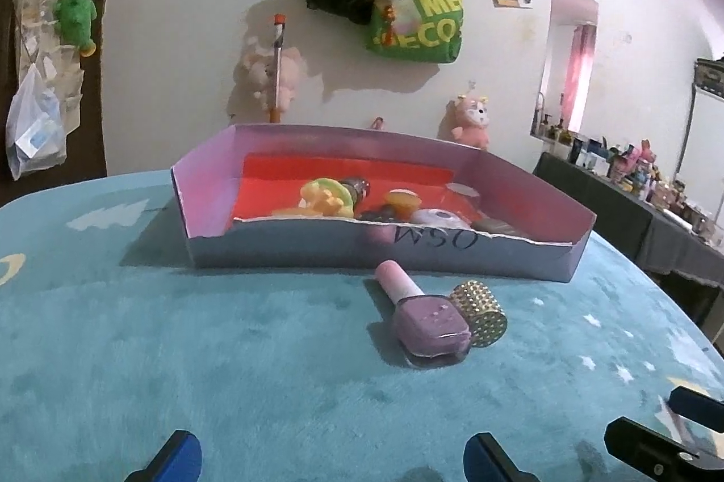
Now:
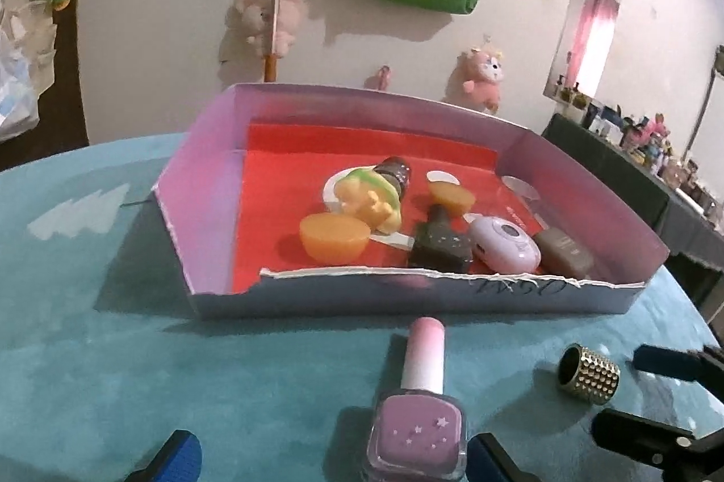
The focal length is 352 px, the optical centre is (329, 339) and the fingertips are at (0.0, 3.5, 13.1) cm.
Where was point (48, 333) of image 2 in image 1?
[80, 279]
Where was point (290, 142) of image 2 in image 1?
[278, 171]
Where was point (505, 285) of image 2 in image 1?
[416, 233]
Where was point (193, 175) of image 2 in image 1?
[198, 177]
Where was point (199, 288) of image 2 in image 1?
[194, 235]
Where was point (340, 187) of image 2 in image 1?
[305, 191]
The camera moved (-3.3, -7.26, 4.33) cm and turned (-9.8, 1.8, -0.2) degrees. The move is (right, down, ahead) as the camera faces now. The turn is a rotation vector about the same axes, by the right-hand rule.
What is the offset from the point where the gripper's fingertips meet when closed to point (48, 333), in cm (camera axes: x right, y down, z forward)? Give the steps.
In image 1: (80, 279)
Lens distortion: too large to triangulate
Depth: about 14.1 cm
Right of the camera: about -14.8 cm
Down from the camera: about -0.3 cm
From the fingertips = (right, down, depth) - fingertips = (-14.8, -0.3, 14.1) - (0.0, 3.5, 13.1) = (-14.8, -3.8, 1.0) cm
Would the fingertips close on that exact spot? no
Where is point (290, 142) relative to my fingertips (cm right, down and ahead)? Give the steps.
In image 1: (278, 171)
Lens distortion: noticeable, but triangulation still works here
With the camera's turn undone = (278, 171) rotated by (9.8, -1.8, 0.2) degrees = (261, 88)
Shift in y = 88 - 142 = -54 px
Pixels from centre = 88 - 339 = -251 px
Depth = (focal length * move down - pixels from centre * move ahead) / shift = (352 * (-7.26) - (-251) * 4.33) / (-54) = (-2555.52 - (-1086.83)) / (-54) = -1468.69 / (-54) = 27.2 cm
Right of the camera: about -3.5 cm
Down from the camera: about -17.3 cm
From the fingertips = (right, down, depth) - fingertips = (-3.5, -17.3, 27.2) - (0.0, 3.5, 13.1) = (-3.5, -20.8, 14.1) cm
Would the fingertips close on that exact spot? no
